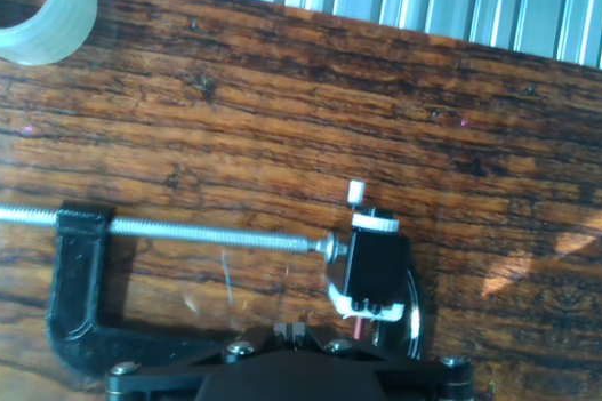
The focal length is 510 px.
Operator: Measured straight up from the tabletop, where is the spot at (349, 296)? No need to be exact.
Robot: 9 centimetres
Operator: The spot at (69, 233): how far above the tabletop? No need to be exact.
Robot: 2 centimetres
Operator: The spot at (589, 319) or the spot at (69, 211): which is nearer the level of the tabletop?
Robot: The spot at (589, 319)
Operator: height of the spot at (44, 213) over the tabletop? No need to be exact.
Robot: 2 centimetres
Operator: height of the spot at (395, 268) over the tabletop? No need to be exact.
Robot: 8 centimetres
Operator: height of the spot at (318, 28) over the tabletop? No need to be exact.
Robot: 0 centimetres
